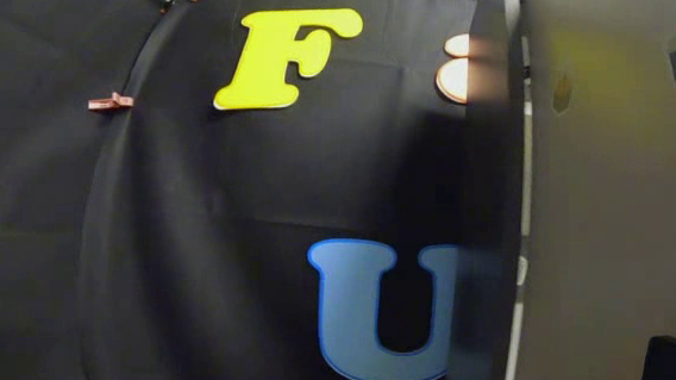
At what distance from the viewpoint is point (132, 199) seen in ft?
2.299

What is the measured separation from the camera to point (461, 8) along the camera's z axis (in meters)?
0.800

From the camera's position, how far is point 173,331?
64.5cm

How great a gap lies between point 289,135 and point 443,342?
0.526 meters

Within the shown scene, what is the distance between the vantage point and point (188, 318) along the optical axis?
0.653 metres

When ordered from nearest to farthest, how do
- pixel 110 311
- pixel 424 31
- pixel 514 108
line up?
pixel 514 108, pixel 110 311, pixel 424 31

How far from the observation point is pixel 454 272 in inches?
24.70

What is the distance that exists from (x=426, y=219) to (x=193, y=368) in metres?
0.553

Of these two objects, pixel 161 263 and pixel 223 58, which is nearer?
pixel 161 263

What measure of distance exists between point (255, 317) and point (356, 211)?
11.33 inches

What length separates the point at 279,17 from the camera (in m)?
0.816

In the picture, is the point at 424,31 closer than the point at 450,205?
No

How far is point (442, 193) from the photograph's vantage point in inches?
26.56

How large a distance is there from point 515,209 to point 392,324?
17.07 inches

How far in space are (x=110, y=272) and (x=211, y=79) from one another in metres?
0.489

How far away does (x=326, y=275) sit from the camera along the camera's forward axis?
66.4cm

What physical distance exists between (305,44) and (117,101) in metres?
0.426

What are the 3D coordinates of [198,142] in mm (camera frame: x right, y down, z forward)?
(-286, -121, 742)

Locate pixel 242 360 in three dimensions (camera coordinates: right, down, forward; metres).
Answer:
(-0.194, 0.345, 0.632)

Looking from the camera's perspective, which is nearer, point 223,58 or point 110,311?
point 110,311

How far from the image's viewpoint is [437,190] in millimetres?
678

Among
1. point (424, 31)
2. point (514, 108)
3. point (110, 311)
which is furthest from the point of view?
point (424, 31)

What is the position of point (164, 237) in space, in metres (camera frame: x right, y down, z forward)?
(-0.341, 0.085, 0.687)
